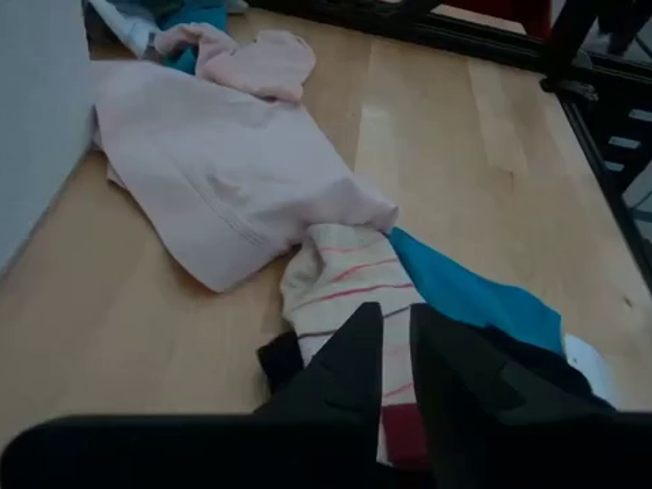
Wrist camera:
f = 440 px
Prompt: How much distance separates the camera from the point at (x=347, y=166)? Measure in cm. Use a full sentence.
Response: From where the picture was taken, the point at (x=347, y=166) is about 38.2 centimetres away.

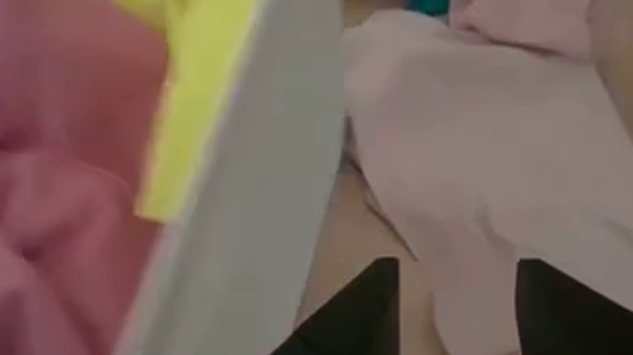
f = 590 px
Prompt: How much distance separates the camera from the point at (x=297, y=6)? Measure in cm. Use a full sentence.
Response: From where the picture was taken, the point at (x=297, y=6) is about 23.8 centimetres away.

